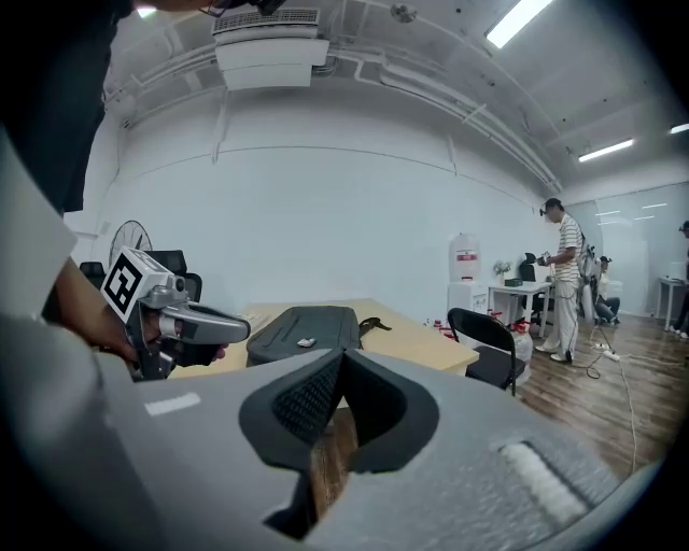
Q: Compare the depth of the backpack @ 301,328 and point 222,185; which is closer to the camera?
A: backpack @ 301,328
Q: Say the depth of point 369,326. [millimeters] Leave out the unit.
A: 666
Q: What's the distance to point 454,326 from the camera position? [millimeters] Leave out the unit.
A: 844
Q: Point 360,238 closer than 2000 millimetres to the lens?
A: Yes
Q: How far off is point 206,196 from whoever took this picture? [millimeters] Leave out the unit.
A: 1084
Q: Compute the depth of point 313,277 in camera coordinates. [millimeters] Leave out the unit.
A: 1254
